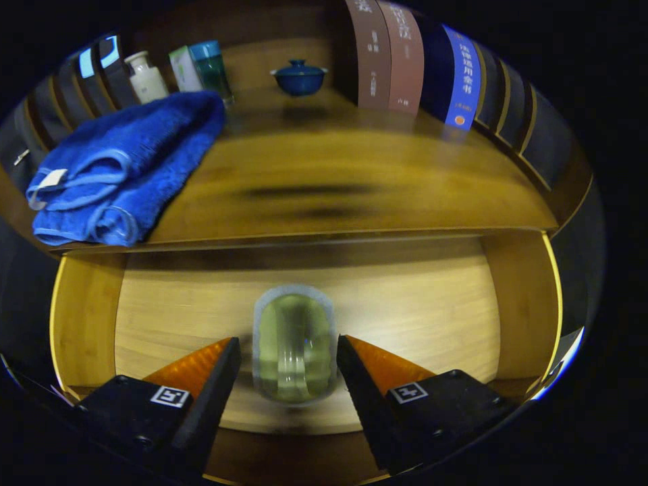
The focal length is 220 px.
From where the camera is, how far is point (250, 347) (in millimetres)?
181

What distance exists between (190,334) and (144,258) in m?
0.139

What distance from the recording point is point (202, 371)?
0.264 ft

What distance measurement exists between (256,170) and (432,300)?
21.8 centimetres

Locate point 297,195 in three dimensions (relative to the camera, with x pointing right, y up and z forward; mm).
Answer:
(-14, 31, 122)

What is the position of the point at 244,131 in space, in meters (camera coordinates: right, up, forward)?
(-0.067, 0.118, 0.168)

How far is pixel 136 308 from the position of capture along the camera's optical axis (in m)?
0.187

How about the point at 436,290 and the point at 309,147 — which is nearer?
the point at 309,147

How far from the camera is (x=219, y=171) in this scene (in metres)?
0.136

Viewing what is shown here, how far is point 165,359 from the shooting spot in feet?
0.534

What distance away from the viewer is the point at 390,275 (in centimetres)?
22.4

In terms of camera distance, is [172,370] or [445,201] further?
[445,201]

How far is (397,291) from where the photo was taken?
21.5cm

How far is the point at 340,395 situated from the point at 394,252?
18.0 cm

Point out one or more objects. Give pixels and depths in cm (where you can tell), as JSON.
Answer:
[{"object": "folded blue towel", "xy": [121, 169], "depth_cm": 7.8}, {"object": "wooden drawer", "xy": [84, 317]}, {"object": "small white bottle", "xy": [146, 75]}, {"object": "lidded blue bowl", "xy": [299, 75]}, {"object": "clear glass tumbler", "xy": [294, 344]}, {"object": "countertop", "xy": [323, 189], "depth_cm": 12.5}]

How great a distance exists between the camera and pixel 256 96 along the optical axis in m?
0.228

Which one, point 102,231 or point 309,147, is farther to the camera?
point 309,147

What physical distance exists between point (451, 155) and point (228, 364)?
0.246 metres
